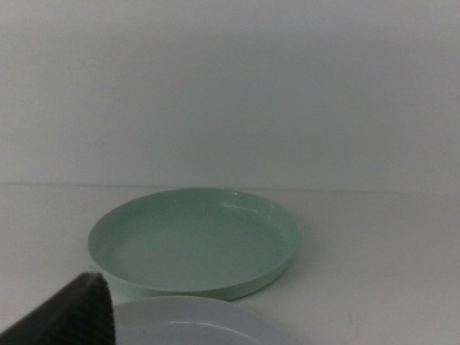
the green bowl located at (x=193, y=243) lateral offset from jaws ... 7.2 centimetres left
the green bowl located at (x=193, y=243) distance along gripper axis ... 38.2 centimetres
